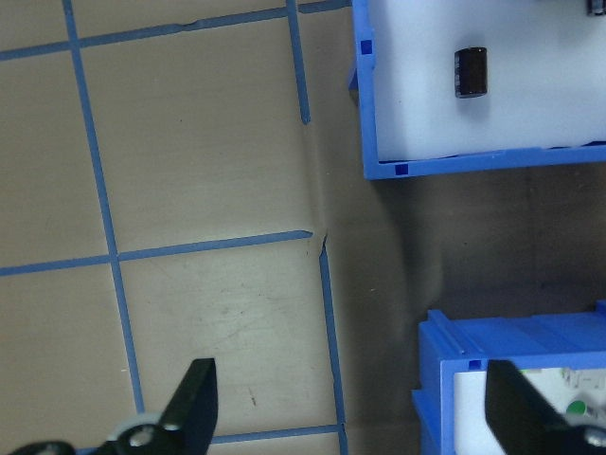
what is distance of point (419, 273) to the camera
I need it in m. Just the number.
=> 0.512
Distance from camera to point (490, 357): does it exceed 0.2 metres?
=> yes
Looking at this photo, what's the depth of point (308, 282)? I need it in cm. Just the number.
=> 50.4
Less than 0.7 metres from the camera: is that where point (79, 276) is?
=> yes
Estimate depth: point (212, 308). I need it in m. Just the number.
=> 0.502
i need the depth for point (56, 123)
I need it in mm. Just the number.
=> 454
